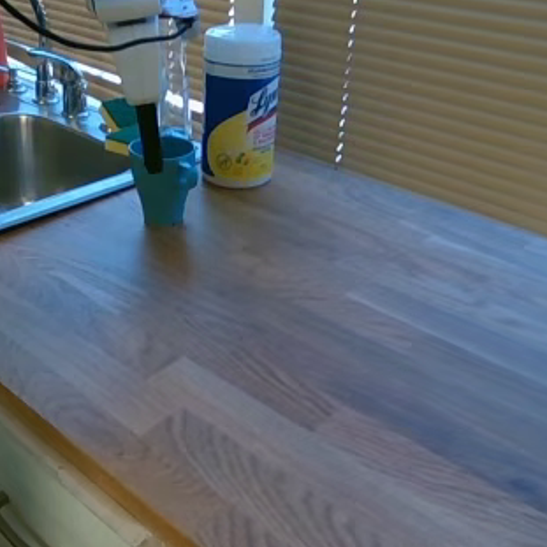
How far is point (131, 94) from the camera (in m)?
0.677
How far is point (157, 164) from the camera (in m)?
0.777
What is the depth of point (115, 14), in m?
0.647
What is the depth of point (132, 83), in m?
0.672
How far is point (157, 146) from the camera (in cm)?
76.1
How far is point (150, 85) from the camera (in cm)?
67.4
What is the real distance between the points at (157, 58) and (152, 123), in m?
0.090
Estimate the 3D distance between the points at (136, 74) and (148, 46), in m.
0.029
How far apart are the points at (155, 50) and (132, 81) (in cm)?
3.7
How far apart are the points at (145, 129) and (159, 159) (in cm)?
4.2
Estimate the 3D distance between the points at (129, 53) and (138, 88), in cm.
3.4
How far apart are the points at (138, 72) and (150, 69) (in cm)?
1.2
